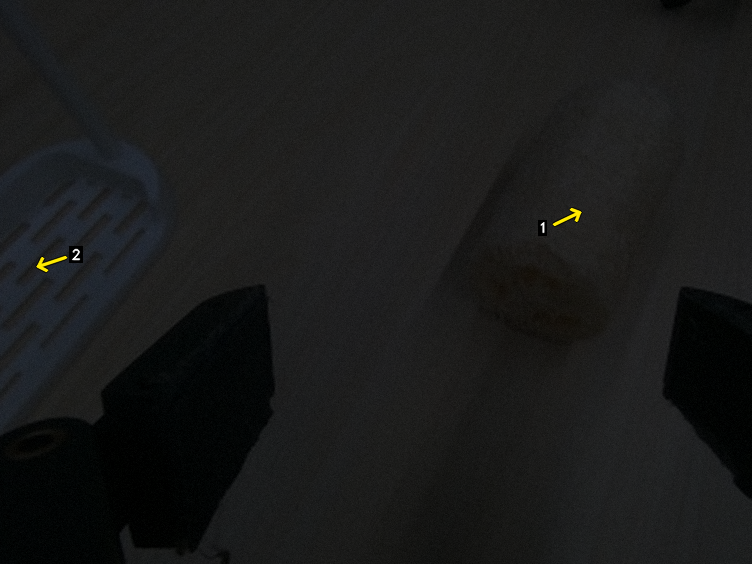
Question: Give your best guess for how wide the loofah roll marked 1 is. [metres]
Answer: Just about 0.043 metres.

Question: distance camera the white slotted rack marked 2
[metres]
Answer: The camera is 0.188 metres from the white slotted rack marked 2.

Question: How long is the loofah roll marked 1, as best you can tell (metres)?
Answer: Somewhere around 0.091 metres.

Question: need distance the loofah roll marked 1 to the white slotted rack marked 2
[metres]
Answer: That's roughly 0.193 metres.

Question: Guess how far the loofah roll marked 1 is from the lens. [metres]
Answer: It's roughly 0.145 metres from the lens.

